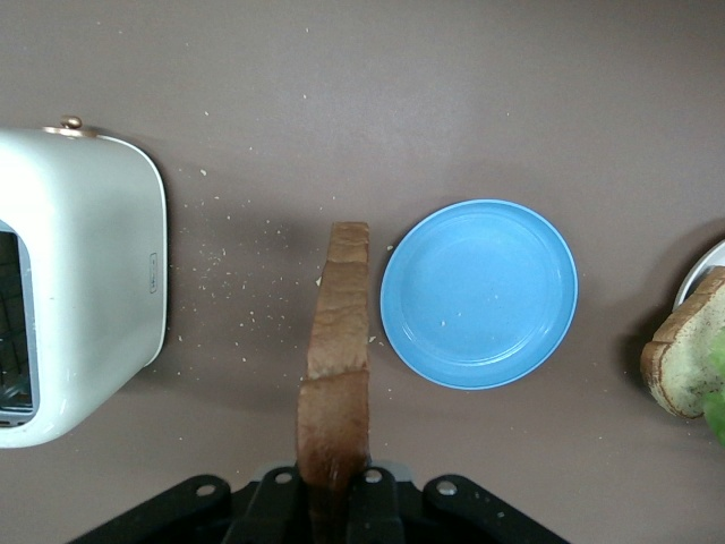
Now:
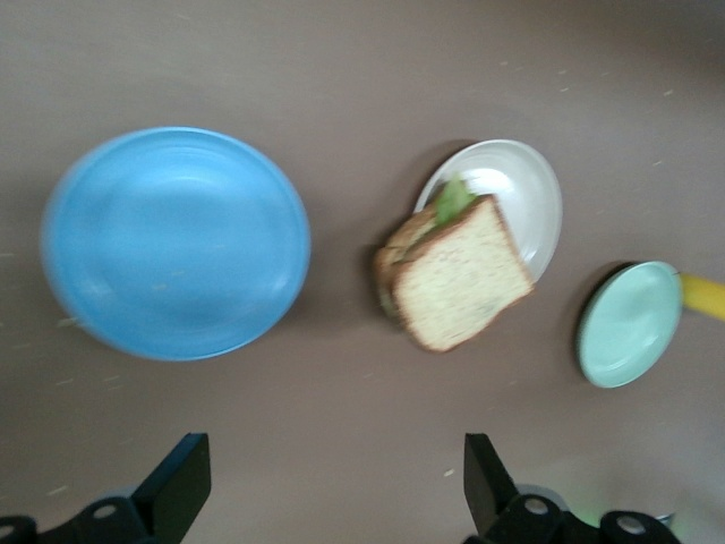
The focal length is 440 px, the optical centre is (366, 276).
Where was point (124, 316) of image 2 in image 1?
[414, 342]
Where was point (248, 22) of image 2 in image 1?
[559, 116]
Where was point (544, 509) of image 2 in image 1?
on the gripper
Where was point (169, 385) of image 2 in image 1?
[429, 405]
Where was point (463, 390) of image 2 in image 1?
[704, 482]
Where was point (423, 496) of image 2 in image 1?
out of view
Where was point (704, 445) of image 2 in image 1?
out of view
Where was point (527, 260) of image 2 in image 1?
out of view
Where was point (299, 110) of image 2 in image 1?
[587, 188]
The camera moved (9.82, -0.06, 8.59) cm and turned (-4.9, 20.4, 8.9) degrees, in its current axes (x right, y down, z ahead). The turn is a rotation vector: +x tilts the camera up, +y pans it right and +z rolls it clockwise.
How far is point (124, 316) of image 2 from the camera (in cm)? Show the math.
Same point in image 1: (414, 342)
Lens distortion: small
Without the rotation = (414, 342) rotated by (4.9, -20.4, -8.9) degrees = (263, 309)
Parallax in x = 263 - 124 = 139 px
Pixels from centre = 263 - 366 = -103 px
Depth = (focal length * move right - pixels from centre * move ahead) / parallax = (440 * 9.82 - (-103) * 8.59) / 139 = (4320.8 - (-884.77)) / 139 = 5205.57 / 139 = 37.5 cm
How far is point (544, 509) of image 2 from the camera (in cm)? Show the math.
Same point in image 1: it moves with the camera, so can't triangulate
Estimated depth ≈ 10.1 cm
